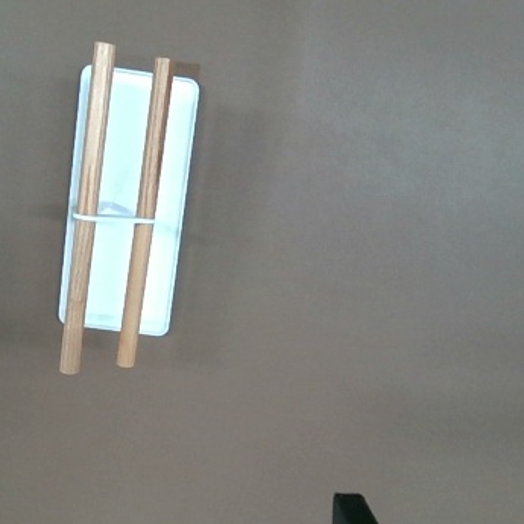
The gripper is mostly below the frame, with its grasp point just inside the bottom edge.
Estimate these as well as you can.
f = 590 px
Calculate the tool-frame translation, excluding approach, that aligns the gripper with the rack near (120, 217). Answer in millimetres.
left: 49 mm and up: 87 mm
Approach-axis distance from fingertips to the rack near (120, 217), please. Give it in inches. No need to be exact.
11 in
